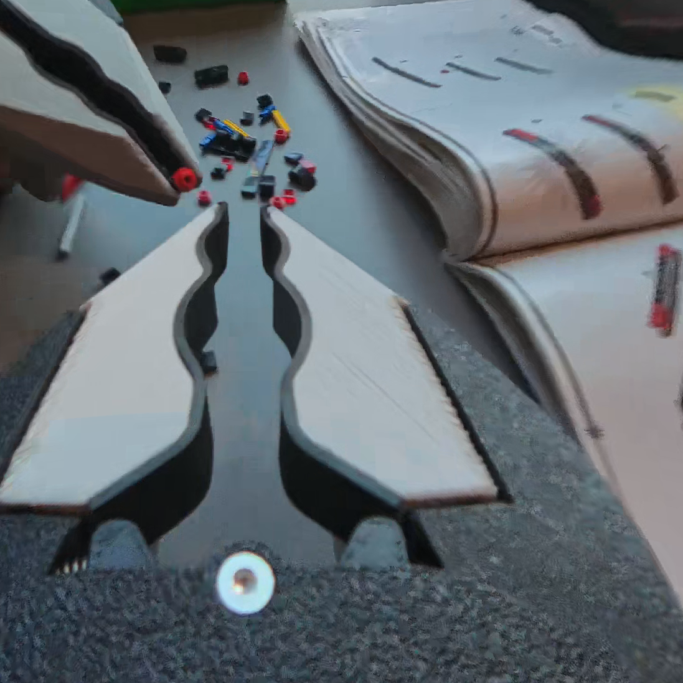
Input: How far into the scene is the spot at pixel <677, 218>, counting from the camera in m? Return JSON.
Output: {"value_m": 0.256}
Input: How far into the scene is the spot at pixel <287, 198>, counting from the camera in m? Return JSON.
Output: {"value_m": 0.254}
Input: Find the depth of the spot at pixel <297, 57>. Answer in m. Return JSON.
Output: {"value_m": 0.333}
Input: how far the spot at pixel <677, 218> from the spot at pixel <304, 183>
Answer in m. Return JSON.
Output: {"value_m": 0.173}
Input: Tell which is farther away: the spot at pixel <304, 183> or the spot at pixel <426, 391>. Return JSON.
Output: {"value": "spot at pixel <304, 183>"}
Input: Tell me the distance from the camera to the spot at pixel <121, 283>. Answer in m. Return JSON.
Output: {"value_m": 0.095}
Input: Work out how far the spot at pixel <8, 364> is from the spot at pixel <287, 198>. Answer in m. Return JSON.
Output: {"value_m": 0.152}
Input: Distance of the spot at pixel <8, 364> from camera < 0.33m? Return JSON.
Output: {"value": true}
